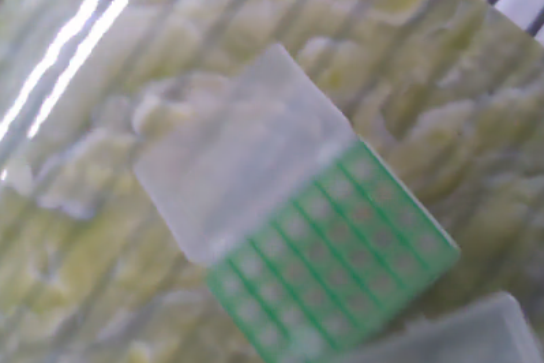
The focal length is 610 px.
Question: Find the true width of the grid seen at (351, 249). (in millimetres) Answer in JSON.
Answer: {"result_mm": 122}

